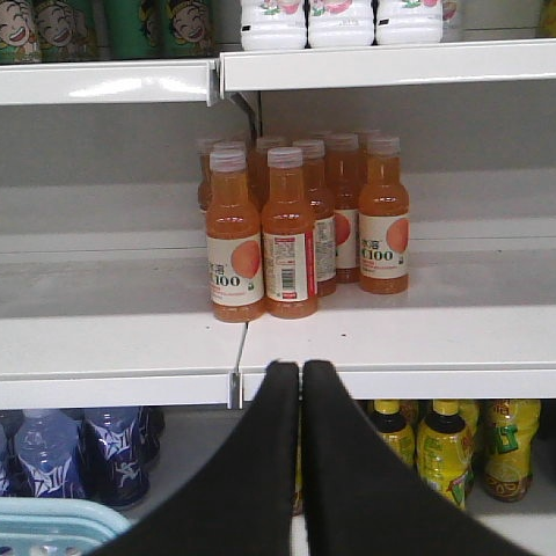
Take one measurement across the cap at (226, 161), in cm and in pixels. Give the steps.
Real size ≈ 3.8 cm
Edges: (210, 161), (244, 161)
Size in the image = 244 - 210 = 34 px
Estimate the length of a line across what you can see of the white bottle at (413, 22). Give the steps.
Real size ≈ 6.1 cm
Edges: (377, 22), (441, 22)
Size in the image = 441 - 377 = 64 px
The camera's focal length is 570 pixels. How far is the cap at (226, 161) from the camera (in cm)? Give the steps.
Distance from the camera = focal length · real size / size in the image = 570 · 3.8 / 34 = 63.7 cm
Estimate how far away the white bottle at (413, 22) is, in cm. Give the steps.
Distance from the camera = focal length · real size / size in the image = 570 · 6.1 / 64 = 54.3 cm
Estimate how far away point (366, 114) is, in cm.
82.7
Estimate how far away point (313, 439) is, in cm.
9.0
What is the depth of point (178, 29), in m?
0.71
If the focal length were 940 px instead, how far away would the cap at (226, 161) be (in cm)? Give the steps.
Distance from the camera = focal length · real size / size in the image = 940 · 3.8 / 34 = 105.1 cm
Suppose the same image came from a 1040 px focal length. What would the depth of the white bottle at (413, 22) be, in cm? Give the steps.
Distance from the camera = focal length · real size / size in the image = 1040 · 6.1 / 64 = 99.1 cm
